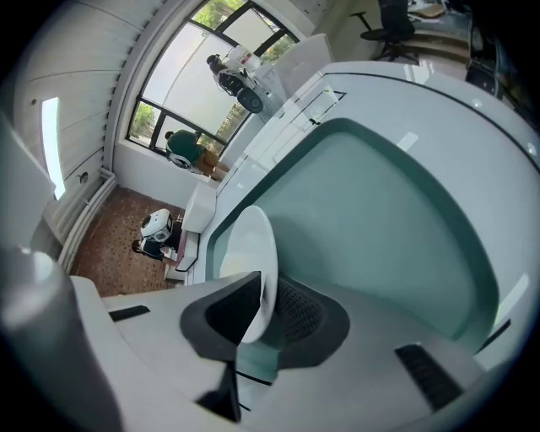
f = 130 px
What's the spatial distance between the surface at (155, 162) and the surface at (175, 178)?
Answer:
1.8 ft.
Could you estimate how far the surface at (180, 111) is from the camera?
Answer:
6.0 ft.
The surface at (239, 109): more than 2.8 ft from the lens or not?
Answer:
Yes.
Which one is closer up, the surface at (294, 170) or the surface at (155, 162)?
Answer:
The surface at (294, 170).
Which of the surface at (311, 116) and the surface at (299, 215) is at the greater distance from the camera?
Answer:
The surface at (311, 116).
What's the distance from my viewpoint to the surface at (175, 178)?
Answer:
8.2 ft.
